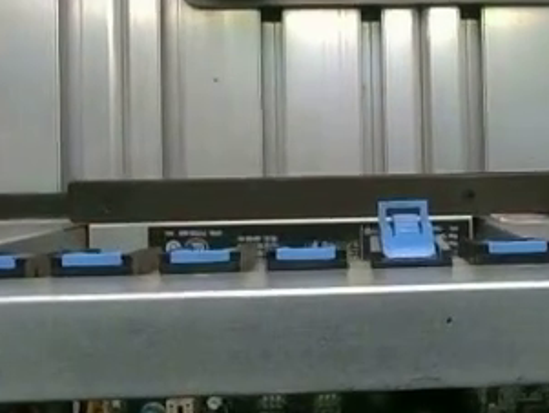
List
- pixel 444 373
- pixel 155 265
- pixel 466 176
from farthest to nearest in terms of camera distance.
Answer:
pixel 466 176 → pixel 155 265 → pixel 444 373

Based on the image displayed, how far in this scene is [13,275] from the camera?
0.143 m

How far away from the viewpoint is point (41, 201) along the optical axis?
0.297 metres

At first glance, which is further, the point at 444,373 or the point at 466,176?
the point at 466,176

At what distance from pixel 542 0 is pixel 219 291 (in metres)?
0.210

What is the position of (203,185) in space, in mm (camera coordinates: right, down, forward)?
(-26, -8, 275)

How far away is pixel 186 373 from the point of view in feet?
0.396

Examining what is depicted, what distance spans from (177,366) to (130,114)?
0.621ft

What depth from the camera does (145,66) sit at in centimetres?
29.3

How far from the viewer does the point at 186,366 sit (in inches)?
4.74

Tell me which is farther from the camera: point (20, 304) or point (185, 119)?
point (185, 119)

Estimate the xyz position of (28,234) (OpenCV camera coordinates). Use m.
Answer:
(-0.077, 0.008, 0.242)

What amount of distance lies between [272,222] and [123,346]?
15.3cm

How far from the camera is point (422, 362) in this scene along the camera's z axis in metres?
0.116

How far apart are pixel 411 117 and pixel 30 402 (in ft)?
0.636

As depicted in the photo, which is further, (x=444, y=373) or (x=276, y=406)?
(x=276, y=406)

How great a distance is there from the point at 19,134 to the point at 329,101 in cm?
12.3

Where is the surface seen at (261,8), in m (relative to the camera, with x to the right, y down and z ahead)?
(-0.005, -0.079, 0.286)

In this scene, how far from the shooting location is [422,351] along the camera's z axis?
11.6 cm

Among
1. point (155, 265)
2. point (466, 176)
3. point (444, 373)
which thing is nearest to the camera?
point (444, 373)

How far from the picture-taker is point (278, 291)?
119mm

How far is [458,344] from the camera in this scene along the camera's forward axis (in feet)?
0.378

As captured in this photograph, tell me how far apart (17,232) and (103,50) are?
8.4 cm
